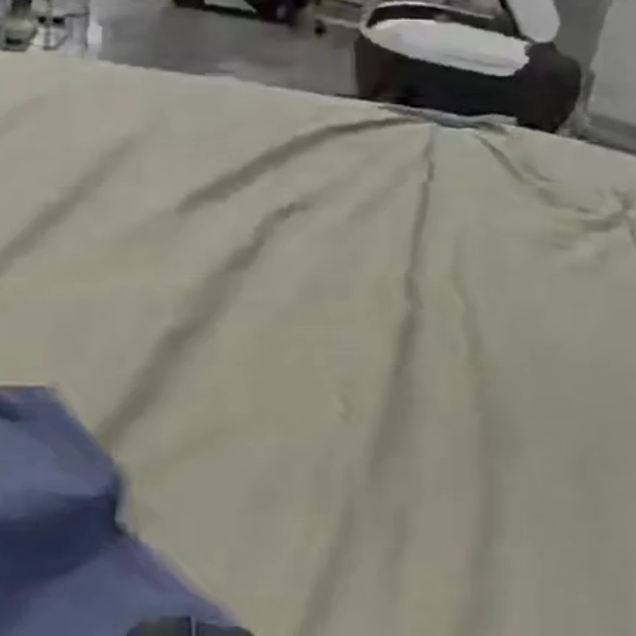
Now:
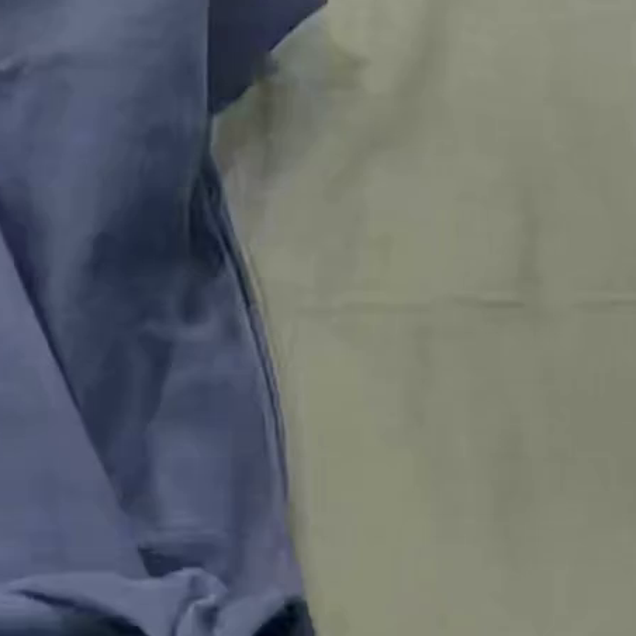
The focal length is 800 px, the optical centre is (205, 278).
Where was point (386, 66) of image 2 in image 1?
[452, 545]
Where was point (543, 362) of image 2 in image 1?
out of view
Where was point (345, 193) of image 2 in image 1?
out of view
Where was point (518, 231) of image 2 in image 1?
out of view
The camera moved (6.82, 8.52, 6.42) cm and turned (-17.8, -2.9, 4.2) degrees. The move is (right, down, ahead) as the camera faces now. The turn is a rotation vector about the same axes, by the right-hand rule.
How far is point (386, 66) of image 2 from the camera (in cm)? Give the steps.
In image 1: (452, 545)
Lens distortion: too large to triangulate
Depth ~ 29.8 cm
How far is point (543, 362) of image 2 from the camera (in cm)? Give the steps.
In image 1: out of view, so can't triangulate
Depth ~ 20.8 cm
